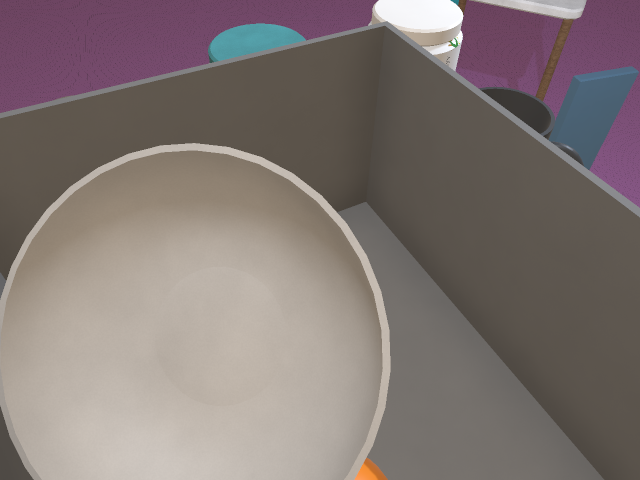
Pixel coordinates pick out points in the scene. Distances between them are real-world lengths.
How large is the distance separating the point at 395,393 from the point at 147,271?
0.189 metres

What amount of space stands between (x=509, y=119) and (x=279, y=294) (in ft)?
0.520

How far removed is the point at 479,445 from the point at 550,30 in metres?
2.524

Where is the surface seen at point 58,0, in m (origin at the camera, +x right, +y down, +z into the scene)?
(-1.274, -1.167, 2.537)

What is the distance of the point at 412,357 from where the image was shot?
0.374m

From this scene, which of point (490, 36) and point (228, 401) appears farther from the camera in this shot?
point (490, 36)

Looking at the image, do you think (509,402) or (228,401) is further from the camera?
(509,402)

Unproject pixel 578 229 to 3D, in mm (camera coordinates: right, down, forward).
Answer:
(134, -5, 270)

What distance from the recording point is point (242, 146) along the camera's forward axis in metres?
0.372

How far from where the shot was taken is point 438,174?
0.365 metres

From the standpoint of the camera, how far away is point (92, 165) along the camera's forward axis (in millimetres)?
326

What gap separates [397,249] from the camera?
44.4cm

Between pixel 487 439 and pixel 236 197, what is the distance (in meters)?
0.227

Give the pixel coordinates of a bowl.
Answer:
(192, 327)

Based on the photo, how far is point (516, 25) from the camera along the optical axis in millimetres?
2425

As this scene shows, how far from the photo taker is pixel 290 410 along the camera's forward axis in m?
0.247

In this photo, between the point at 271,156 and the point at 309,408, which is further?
the point at 271,156

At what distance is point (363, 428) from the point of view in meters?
0.210
